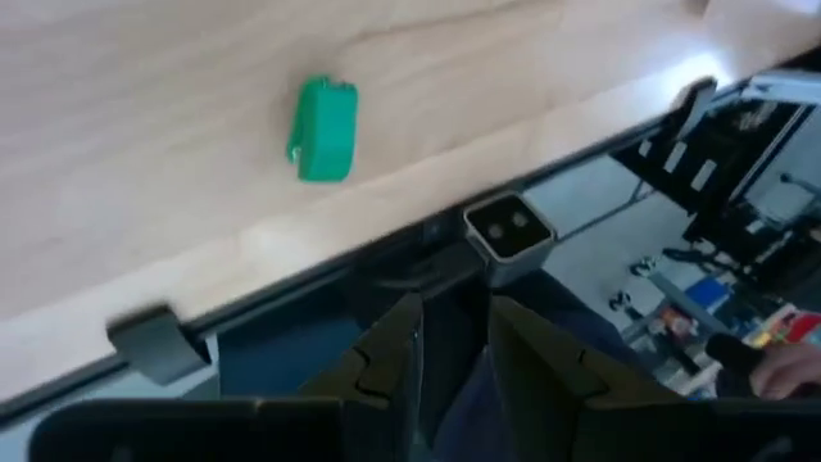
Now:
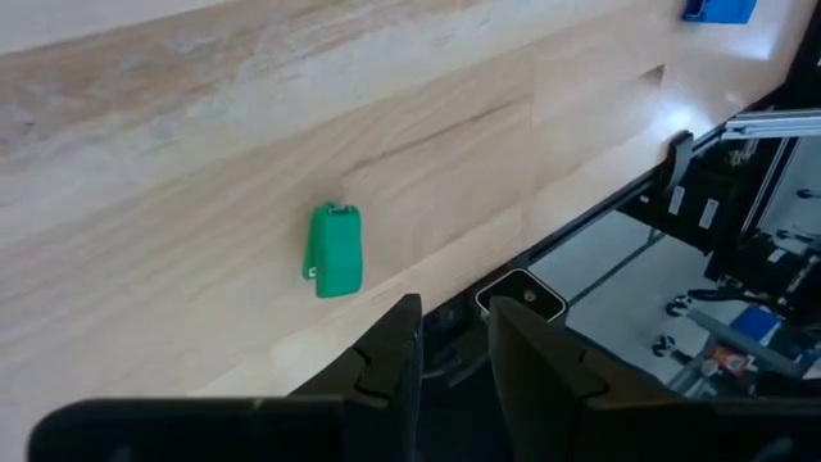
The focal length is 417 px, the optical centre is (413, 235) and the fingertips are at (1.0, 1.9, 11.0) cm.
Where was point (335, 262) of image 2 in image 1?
[324, 145]
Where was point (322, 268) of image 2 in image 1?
[309, 150]
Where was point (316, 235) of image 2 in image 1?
[305, 110]
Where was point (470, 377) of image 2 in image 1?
[445, 293]
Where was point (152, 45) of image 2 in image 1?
out of view
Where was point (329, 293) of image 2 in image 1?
[312, 178]
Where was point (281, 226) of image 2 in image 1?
[271, 89]
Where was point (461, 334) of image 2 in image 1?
[443, 247]
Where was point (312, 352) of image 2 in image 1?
[288, 243]
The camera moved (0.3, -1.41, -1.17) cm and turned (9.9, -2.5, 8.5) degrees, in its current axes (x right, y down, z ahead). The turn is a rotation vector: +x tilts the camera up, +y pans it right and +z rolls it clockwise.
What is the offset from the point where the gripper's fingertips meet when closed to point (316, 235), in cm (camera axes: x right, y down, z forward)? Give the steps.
Same point in image 1: (305, 110)
Lens distortion: small
With the camera's turn undone = (305, 110) rotated by (-9.9, 2.5, -8.5) degrees = (316, 201)
Disparity in y = 201 - 235 = -34 px
Pixels from centre = 201 - 235 = -34 px
Depth = (focal length · move down - pixels from centre · move ahead) / disparity = (417 · (-1.41) - (-34) · (-1.17)) / (-34) = (-587.97 - 39.78) / (-34) = -627.75 / (-34) = 18.5 cm
Right of the camera = (x - centre x) · depth / focal length = (316 - 413) · 18.5 / 417 = -4.3 cm
Down from the camera = (y - centre y) · depth / focal length = (235 - 235) · 18.5 / 417 = 0.0 cm
Offset = (right, down, depth) - fingertips = (-4.3, 0.0, 18.5) - (1.0, 1.9, 11.0) = (-5.3, -1.9, 7.5) cm
Between the fingers? no
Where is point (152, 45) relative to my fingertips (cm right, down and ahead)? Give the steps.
Same point in image 1: out of view, so can't triangulate
Depth by eye ≈ 12.2 cm
Right of the camera ≈ -7.8 cm
Down from the camera ≈ -5.6 cm
Offset = (right, down, depth) - fingertips = (-7.8, -5.6, 12.2) - (1.0, 1.9, 11.0) = (-8.8, -7.5, 1.2) cm
Between the fingers? no
